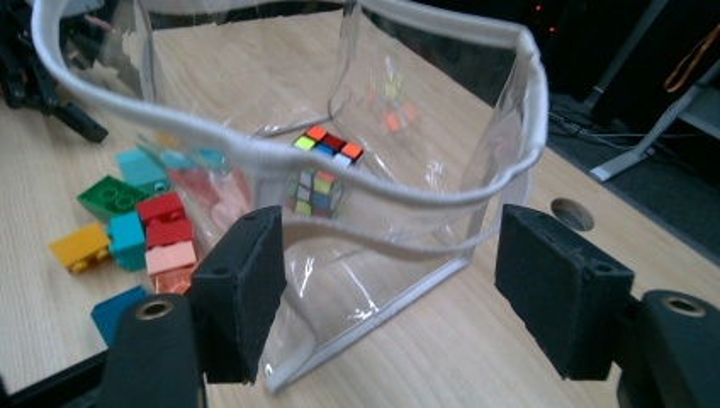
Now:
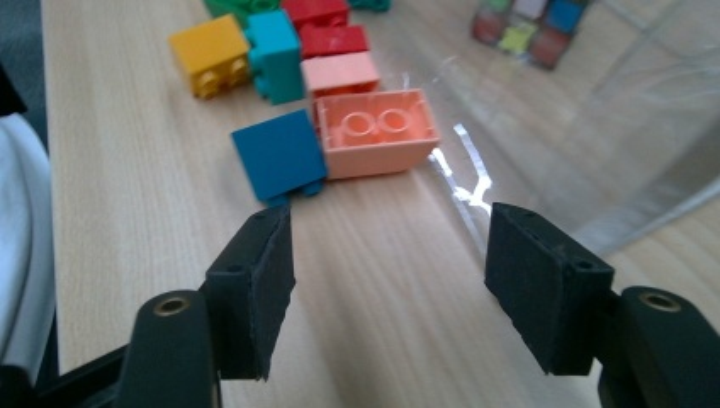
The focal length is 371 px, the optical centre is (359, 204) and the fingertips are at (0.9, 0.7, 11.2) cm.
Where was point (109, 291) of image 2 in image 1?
out of view
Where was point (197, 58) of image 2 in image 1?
[70, 255]
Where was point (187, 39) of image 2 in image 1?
[62, 244]
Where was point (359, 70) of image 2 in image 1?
[184, 255]
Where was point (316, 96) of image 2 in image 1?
[154, 275]
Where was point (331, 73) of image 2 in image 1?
[165, 260]
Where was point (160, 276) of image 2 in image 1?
out of view
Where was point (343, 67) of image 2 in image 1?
[174, 254]
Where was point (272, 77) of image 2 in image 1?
[127, 259]
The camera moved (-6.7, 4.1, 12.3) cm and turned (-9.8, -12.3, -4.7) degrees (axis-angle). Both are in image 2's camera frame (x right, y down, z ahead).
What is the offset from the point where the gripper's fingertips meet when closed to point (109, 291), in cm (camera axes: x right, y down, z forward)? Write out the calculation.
Match in image 1: out of view, so can't triangulate
Depth ~ 14.0 cm
Right of the camera = (x - centre x) * depth / focal length = (109 - 359) * 14.0 / 371 = -9.4 cm
Down from the camera = (y - centre y) * depth / focal length = (291 - 204) * 14.0 / 371 = 3.3 cm
From the fingertips = (right, down, depth) - fingertips = (-9.4, 3.3, 14.0) - (0.9, 0.7, 11.2) = (-10.3, 2.6, 2.8) cm
Between the fingers? no
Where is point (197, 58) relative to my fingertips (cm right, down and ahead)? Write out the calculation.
Match in image 1: (70, 255)
Lens distortion: small
With the camera's turn undone = (70, 255) rotated by (9.8, 12.3, 4.7) degrees = (182, 171)
Disparity in y = 171 - 58 = 113 px
Pixels from centre = 171 - 204 = -33 px
Depth = (focal length * move down - pixels from centre * move ahead) / disparity = (371 * 4.1 - (-33) * 12.3) / 113 = (1521.1 - (-405.9)) / 113 = 1927 / 113 = 17.1 cm
Right of the camera = (x - centre x) * depth / focal length = (197 - 359) * 17.1 / 371 = -7.5 cm
Down from the camera = (y - centre y) * depth / focal length = (58 - 204) * 17.1 / 371 = -6.7 cm
From the fingertips = (right, down, depth) - fingertips = (-7.5, -6.7, 17.1) - (0.9, 0.7, 11.2) = (-8.4, -7.4, 5.9) cm
Between the fingers? no
